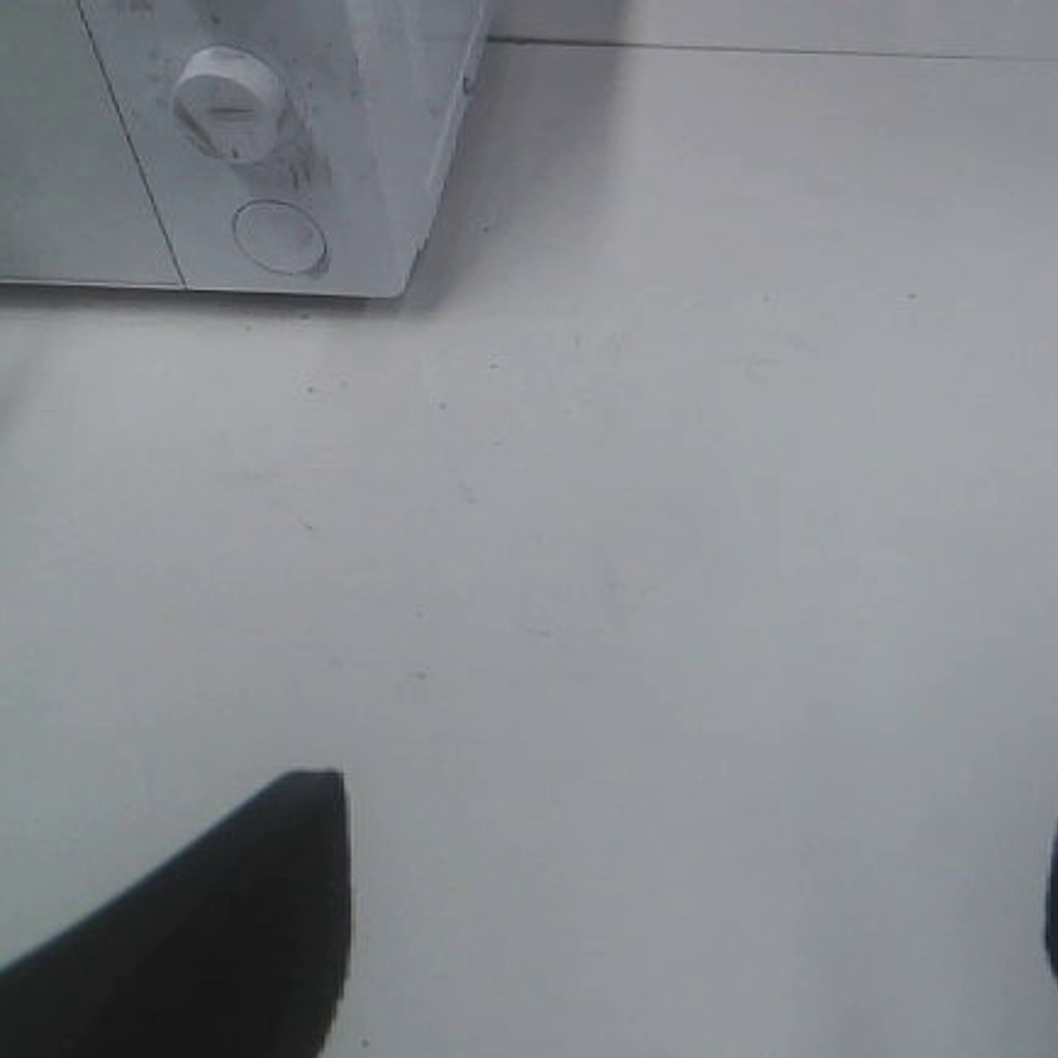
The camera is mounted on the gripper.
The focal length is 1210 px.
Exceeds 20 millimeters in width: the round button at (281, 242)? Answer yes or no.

Yes.

